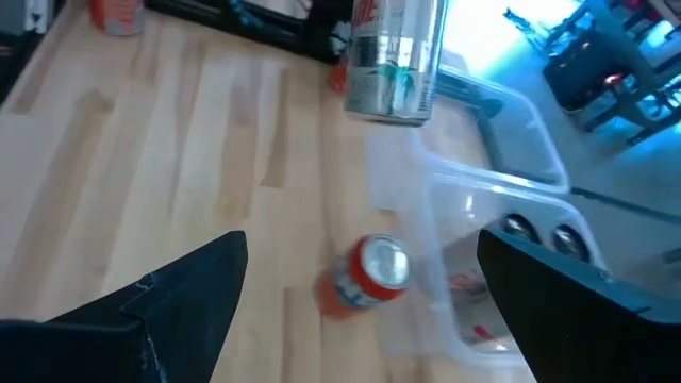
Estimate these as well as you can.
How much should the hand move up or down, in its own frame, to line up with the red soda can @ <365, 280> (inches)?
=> down 5.1 in
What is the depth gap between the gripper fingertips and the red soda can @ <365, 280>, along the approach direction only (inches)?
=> about 6.6 in
